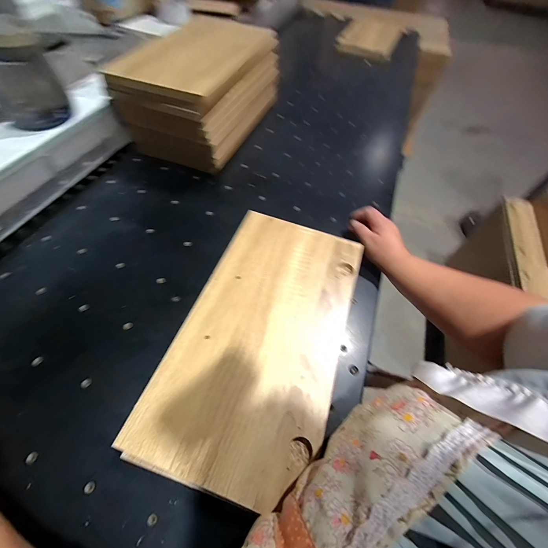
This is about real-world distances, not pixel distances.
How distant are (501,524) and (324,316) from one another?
0.239 metres

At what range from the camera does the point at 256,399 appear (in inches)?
11.90

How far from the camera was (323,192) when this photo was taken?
1.885ft

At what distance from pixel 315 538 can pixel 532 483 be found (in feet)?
0.436

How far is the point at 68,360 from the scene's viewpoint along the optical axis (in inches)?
13.94

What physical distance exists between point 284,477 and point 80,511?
213 millimetres

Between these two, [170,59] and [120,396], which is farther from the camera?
[170,59]

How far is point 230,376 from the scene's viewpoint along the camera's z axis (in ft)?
1.028

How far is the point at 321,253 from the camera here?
42.1cm

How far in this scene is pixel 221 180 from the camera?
0.567 m

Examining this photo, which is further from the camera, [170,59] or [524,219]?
[524,219]

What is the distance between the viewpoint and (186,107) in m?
0.459

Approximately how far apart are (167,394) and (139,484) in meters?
0.098

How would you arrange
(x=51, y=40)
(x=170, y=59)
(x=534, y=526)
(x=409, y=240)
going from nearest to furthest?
(x=534, y=526), (x=170, y=59), (x=51, y=40), (x=409, y=240)

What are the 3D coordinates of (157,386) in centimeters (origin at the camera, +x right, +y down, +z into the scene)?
(-13.2, 12.7, 30.2)

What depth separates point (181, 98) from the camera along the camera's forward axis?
0.449 m

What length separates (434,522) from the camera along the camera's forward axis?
16.6 centimetres

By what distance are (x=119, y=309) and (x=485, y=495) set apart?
17.01 inches

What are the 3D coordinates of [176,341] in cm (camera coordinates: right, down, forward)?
(-12.1, 8.4, 33.2)

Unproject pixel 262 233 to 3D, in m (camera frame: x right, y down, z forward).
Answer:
(-0.019, -0.065, 0.433)

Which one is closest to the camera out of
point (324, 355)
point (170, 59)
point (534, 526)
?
point (534, 526)

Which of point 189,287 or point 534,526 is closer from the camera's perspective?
point 534,526
